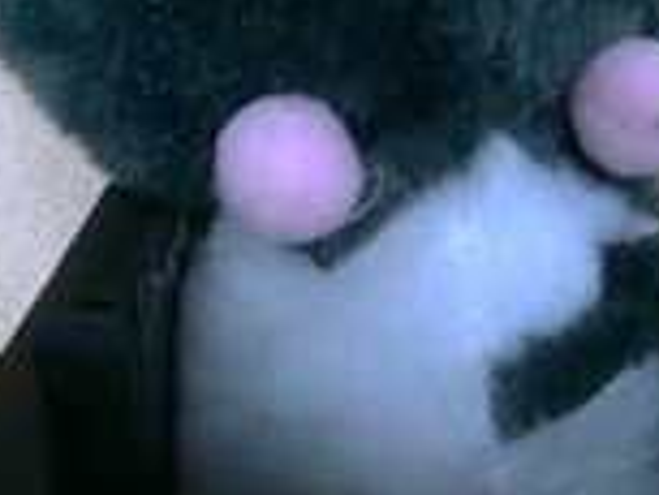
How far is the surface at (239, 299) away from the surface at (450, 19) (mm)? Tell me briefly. Somewhere around 29mm.
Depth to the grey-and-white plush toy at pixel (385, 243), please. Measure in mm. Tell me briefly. It's 70mm away.
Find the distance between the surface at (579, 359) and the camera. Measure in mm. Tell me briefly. 72mm or so.
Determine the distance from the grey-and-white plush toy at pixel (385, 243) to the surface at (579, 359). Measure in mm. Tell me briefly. Around 18mm.
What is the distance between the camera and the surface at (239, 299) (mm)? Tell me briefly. Estimated at 78mm.
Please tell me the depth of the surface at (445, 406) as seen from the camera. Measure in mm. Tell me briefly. Its depth is about 70mm.
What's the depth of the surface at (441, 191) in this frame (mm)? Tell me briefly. I'd estimate 69mm.
